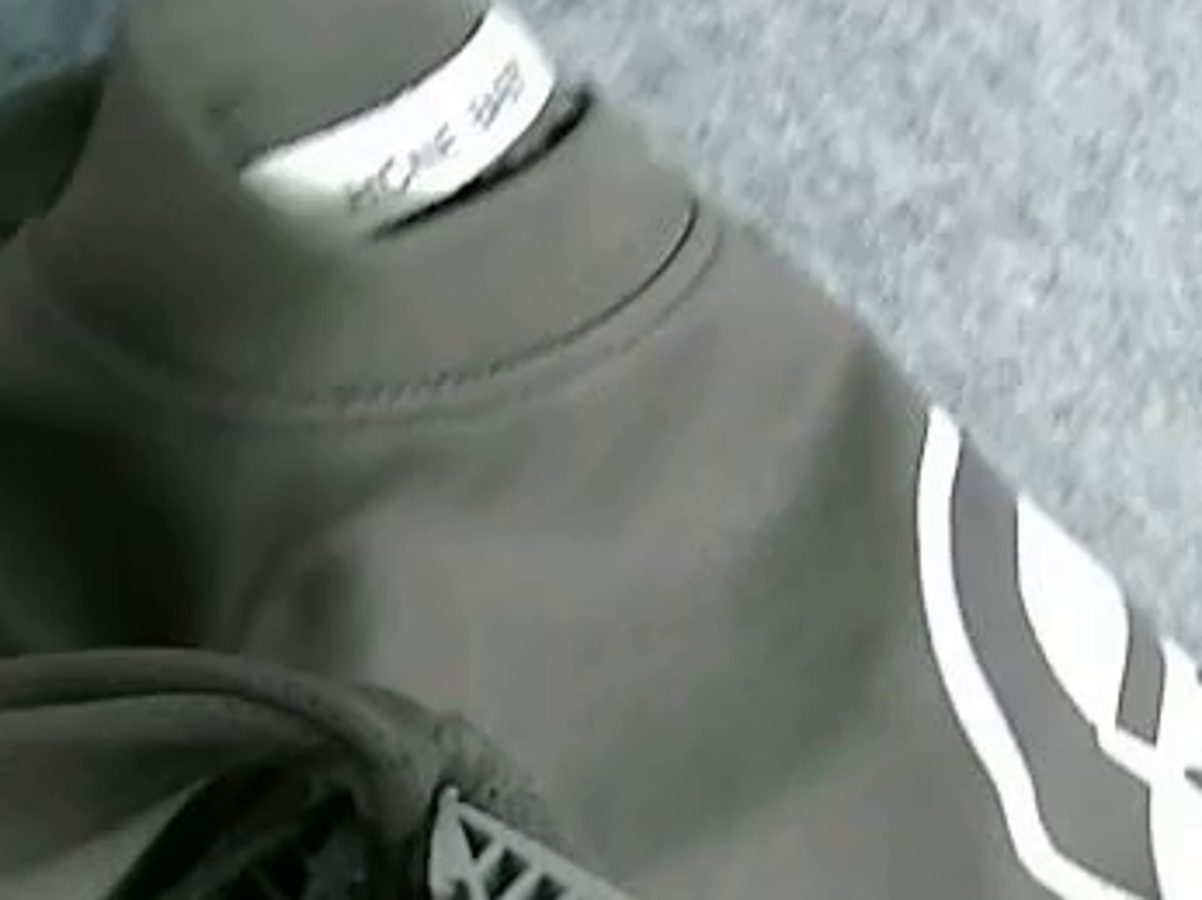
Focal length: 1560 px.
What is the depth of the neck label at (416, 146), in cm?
14.9
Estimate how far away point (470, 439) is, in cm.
16.5
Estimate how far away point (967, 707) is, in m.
0.20
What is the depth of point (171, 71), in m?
0.14
